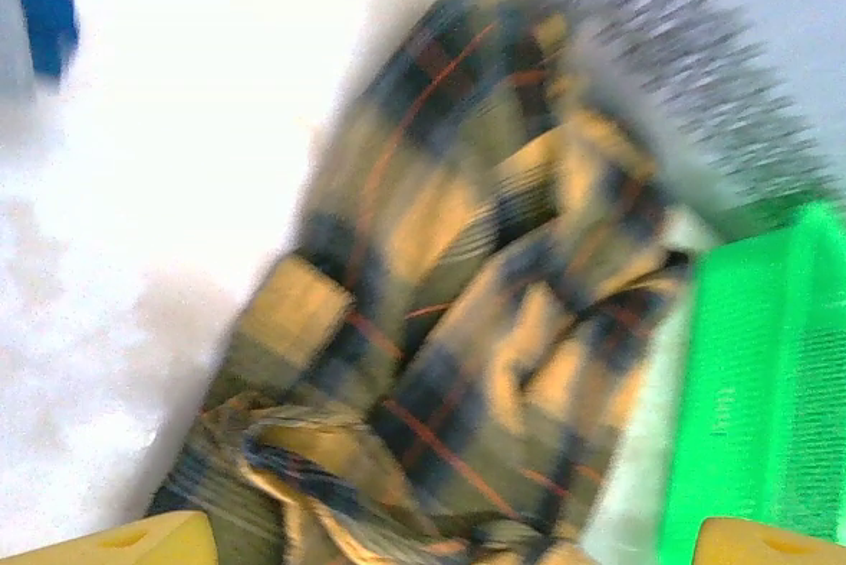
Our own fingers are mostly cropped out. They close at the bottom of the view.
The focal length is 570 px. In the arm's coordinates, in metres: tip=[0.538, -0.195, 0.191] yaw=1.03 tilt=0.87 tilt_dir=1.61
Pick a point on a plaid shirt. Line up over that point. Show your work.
Plaid shirt: at (428, 381)
Where the gripper would land: (140, 416)
Gap right in the image ≈ 0.120 m
Gap up in the image ≈ 0.008 m
Image right, in the arm's axes = (cos(yaw), sin(yaw)) = (cos(1.03), sin(1.03)) = (0.515, 0.857)
Image up, in the arm's axes = (-sin(yaw), cos(yaw)) = (-0.857, 0.515)
Move = gap right × image right + gap up × image up = 0.120 × (0.515, 0.857) + 0.008 × (-0.857, 0.515) = (0.055, 0.107) m
Goal = tip + move = (0.538, -0.195) + (0.055, 0.107) = (0.593, -0.088) m
Length of the move = √(0.055² + 0.107²) = 0.120 m
Lined up before the move (within 0.02 m)? 0.120 ≥ 0.02, so no
